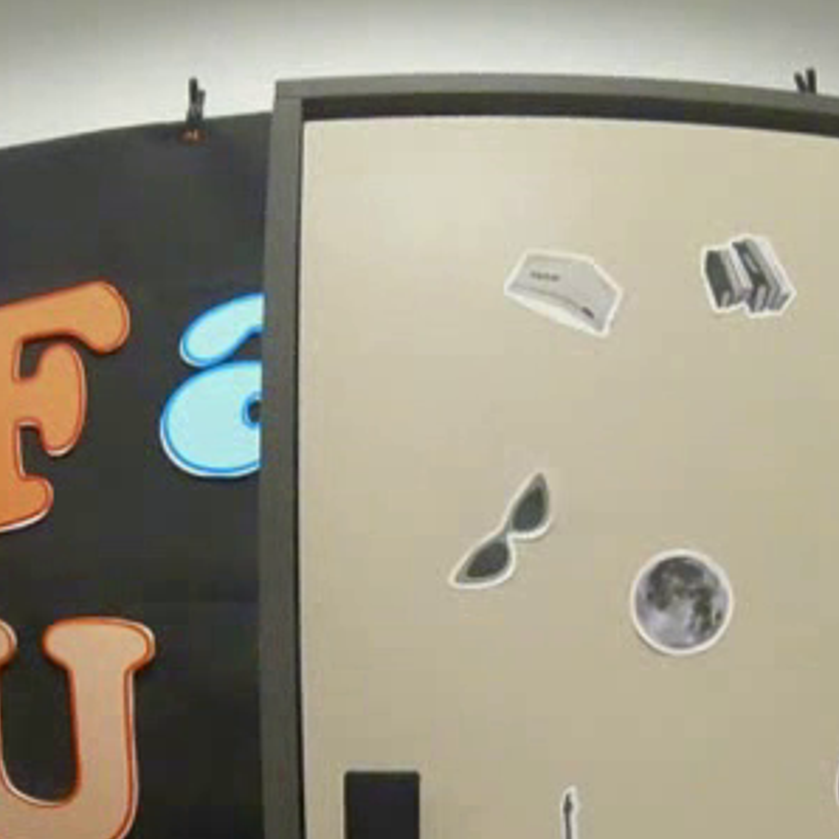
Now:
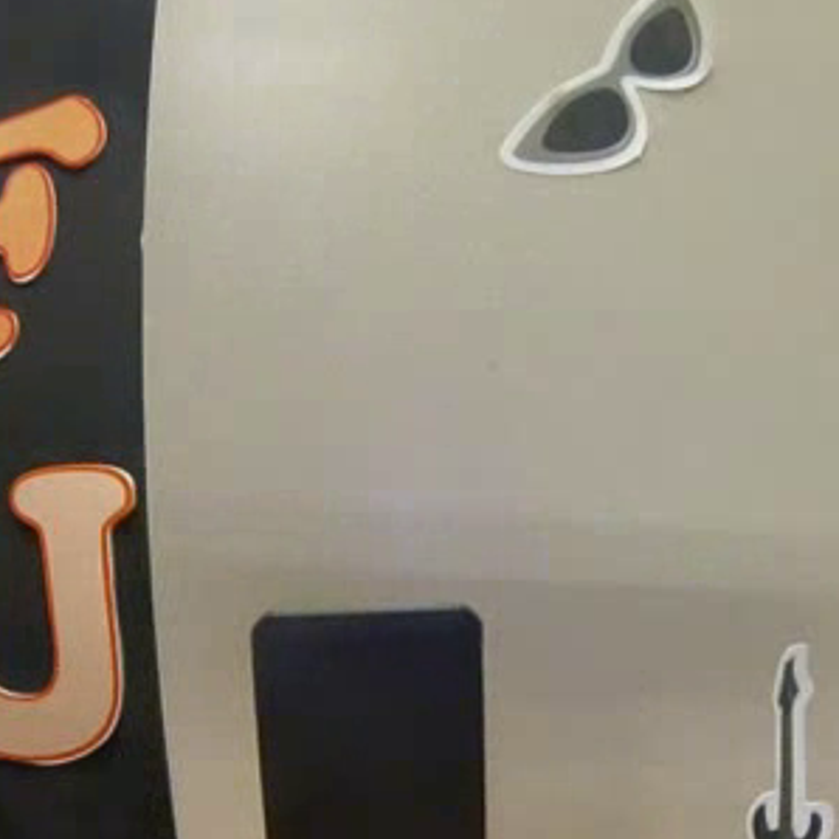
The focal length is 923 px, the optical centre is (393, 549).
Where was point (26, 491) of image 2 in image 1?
[58, 636]
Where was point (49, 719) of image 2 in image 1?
[67, 824]
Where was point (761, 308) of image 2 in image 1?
[575, 648]
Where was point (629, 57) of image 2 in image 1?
[526, 516]
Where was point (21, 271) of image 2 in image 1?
[54, 445]
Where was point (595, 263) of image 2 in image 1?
[498, 628]
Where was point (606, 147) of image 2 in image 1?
[509, 569]
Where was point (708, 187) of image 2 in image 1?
[556, 588]
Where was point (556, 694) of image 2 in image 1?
[471, 820]
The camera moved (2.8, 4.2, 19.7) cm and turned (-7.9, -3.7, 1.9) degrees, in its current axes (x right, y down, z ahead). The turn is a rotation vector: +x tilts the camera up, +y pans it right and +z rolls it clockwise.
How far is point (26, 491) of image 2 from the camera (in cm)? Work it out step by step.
In image 1: (58, 636)
Lens distortion: too large to triangulate
Estimated depth ~ 79.5 cm
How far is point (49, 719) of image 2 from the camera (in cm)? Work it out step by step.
In image 1: (67, 824)
Lens distortion: too large to triangulate
Estimated depth ~ 80.2 cm
